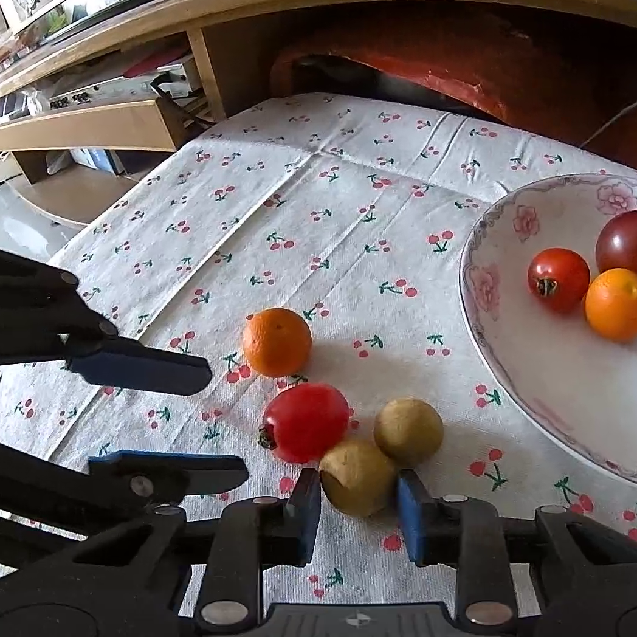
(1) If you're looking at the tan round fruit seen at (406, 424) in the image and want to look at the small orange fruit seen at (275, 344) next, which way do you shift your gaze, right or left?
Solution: Left.
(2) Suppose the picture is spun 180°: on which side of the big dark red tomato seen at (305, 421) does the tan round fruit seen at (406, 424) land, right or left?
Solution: Left.
